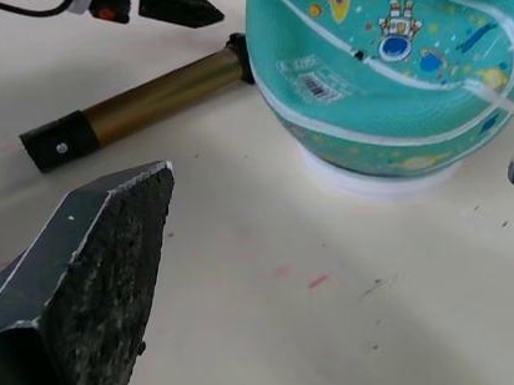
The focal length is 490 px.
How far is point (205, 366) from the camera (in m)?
0.22
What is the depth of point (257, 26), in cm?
30.7
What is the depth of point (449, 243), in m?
0.27
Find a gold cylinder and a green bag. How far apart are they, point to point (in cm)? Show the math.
Gold cylinder: at (130, 111), depth ≈ 35.5 cm
Green bag: at (397, 14), depth ≈ 28.9 cm
Offset across the image ≈ 18.8 cm
Depth offset = 35.5 - 28.9 = 6.6 cm
Distance = sqrt(offset across the image^2 + depth offset^2) = sqrt(18.8^2 + 6.6^2) = 19.9 cm
